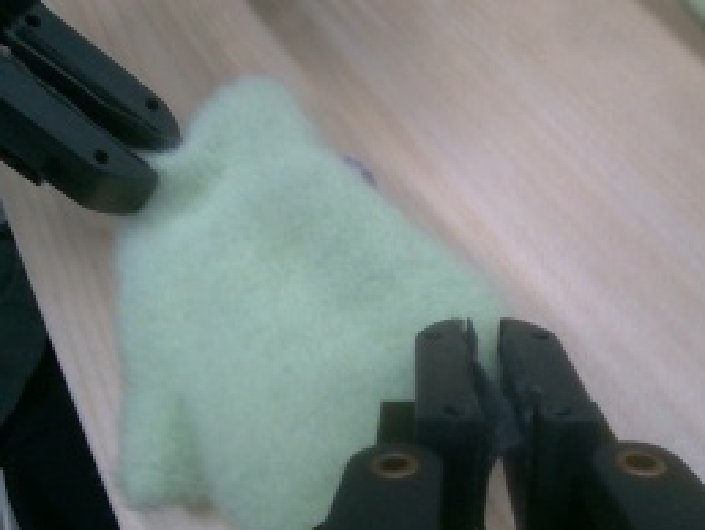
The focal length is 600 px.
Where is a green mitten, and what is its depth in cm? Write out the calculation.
Position in the image: (288, 282)
Endpoints: (121, 469), (373, 192)
Apparent size = sqrt((373 - 121)^2 + (469 - 192)^2) = 374 px
Real size: about 7.8 cm
Distance from the camera = focal length * real size / apparent size = 600 * 7.8 / 374 = 12.5 cm
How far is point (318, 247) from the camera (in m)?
0.126
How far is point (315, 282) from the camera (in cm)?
12.1
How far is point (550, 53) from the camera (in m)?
0.166
